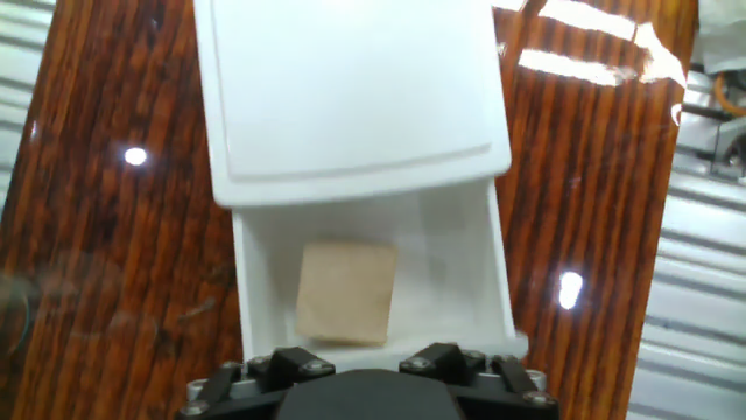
**Question:** Tell me the width of the tan squarish block in the real world.
**Answer:** 5.5 centimetres

**Question:** Guess how far the tan squarish block is from the lens.
**Answer:** 31.7 centimetres

